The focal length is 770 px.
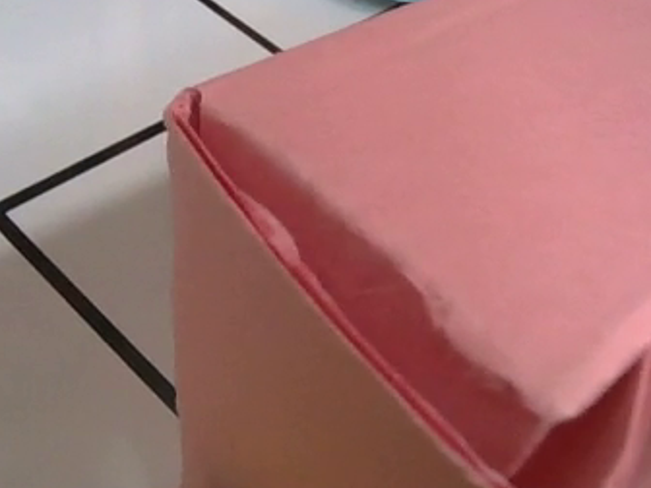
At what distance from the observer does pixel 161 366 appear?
15.8 centimetres

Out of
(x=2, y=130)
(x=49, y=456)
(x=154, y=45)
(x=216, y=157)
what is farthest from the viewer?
(x=154, y=45)

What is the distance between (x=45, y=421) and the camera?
0.146m

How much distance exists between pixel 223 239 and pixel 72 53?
0.574ft

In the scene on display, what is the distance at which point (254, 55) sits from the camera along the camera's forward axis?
23.2cm

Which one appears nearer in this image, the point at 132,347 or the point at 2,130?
the point at 132,347

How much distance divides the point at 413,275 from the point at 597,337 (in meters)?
0.013

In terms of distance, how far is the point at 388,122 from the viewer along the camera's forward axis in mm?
65

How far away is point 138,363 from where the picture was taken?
0.158 meters

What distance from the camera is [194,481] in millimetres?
94

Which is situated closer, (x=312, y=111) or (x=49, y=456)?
(x=312, y=111)

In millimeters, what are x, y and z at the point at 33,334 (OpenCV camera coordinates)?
(-61, 19, 158)

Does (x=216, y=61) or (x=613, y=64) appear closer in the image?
(x=613, y=64)

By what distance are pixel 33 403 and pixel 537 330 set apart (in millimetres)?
122

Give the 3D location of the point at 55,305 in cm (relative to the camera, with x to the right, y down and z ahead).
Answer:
(-5.8, 1.3, 16.3)

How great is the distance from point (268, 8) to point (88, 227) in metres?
0.108

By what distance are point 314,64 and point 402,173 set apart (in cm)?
1.5

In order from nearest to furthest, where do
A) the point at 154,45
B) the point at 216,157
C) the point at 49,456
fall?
the point at 216,157 → the point at 49,456 → the point at 154,45

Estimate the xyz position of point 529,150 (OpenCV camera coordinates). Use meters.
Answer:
(0.017, -0.008, 0.066)

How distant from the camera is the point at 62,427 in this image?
5.73 inches

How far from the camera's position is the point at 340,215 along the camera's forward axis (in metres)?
0.058

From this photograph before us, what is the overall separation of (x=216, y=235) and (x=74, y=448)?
0.096 metres

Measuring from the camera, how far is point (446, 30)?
76 mm
